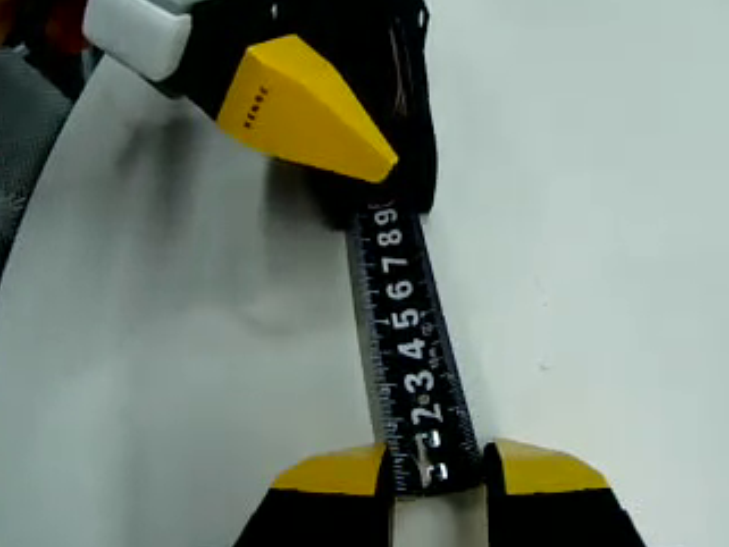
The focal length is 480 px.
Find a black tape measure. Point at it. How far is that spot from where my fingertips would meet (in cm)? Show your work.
Where the fingertips would meet: pixel (439, 440), depth ≈ 12.5 cm
Black tape measure: pixel (414, 377), depth ≈ 12.4 cm
Forward = object depth - fingertip depth = 12.4 - 12.5 = -0.1 cm
Right of the fingertips ≈ -0.7 cm
Down from the fingertips ≈ -2.0 cm
Total distance = √(forward² + right² + down²) = √((-0.1)² + (-0.7)² + (-2.0)²) = 2.1 cm
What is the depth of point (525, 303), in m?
0.150
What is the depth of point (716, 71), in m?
0.220
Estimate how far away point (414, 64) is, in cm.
14.0
